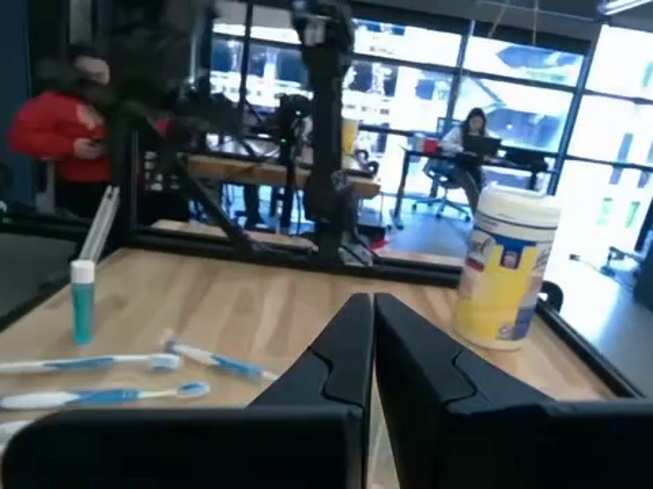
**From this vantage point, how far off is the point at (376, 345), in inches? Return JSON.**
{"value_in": 3.5}

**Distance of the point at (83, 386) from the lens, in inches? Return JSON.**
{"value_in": 16.6}

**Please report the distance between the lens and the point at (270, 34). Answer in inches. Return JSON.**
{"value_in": 139.3}

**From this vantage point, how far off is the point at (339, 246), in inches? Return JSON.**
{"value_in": 31.2}

